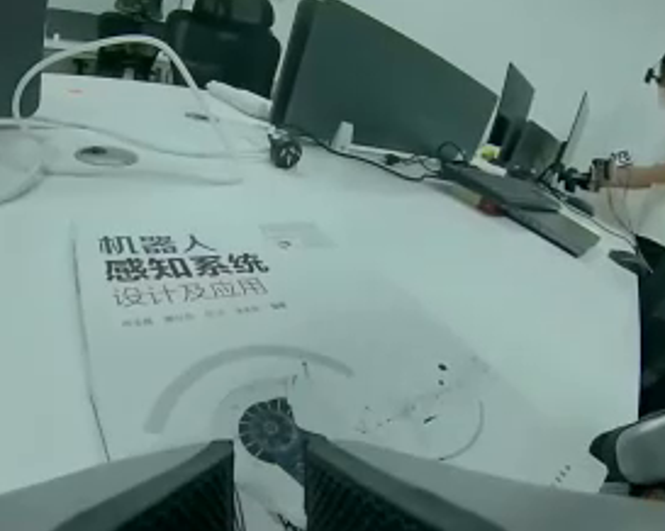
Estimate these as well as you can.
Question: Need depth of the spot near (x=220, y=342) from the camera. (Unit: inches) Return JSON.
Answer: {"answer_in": 6.0}

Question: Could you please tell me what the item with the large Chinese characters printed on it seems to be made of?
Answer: It seems to be made of paper.

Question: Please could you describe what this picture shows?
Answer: A gripper's two dark jaws reach over a book with Chinese text on its cover, with monitors, cables, office chairs and part of a person in the background.

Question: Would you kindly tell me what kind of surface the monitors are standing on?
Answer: They are standing on a white desk.

